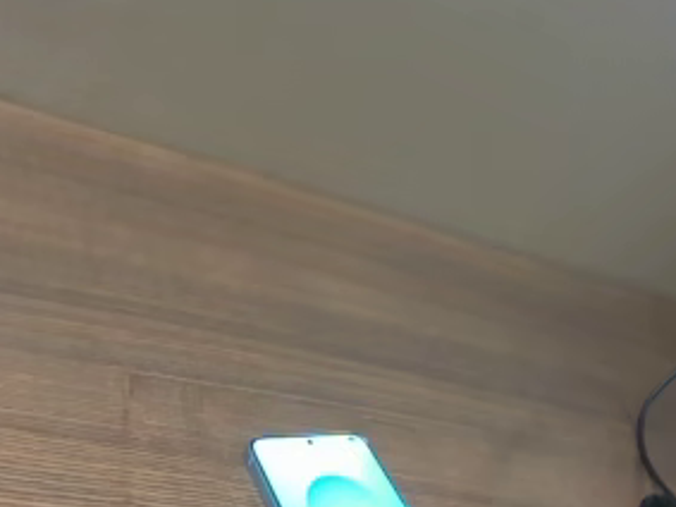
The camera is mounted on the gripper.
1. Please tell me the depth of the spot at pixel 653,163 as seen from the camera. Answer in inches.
29.5 inches
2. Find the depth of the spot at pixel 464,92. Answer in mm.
659 millimeters
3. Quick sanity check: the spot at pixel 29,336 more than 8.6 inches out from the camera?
yes
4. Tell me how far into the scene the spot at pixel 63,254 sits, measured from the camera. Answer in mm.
434 millimeters
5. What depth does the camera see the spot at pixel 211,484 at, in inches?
13.4 inches
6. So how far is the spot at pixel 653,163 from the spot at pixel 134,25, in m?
0.488 meters
